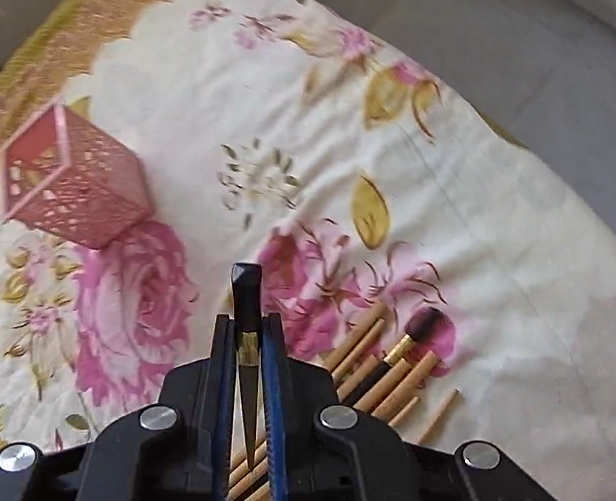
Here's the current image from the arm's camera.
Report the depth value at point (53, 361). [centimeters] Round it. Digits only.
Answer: 35
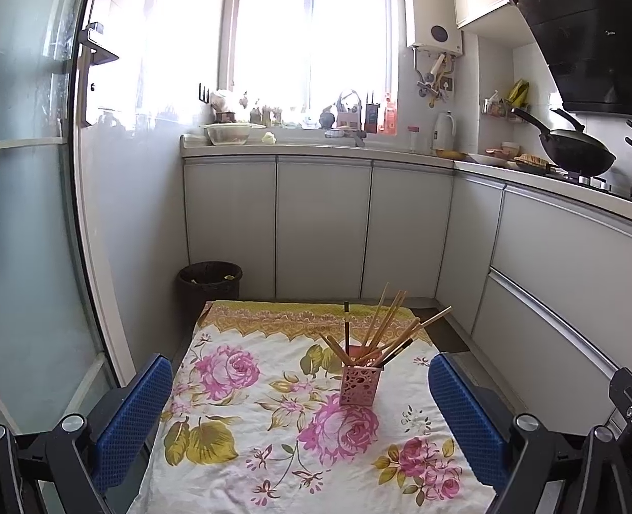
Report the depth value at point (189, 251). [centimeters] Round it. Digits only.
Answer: 135
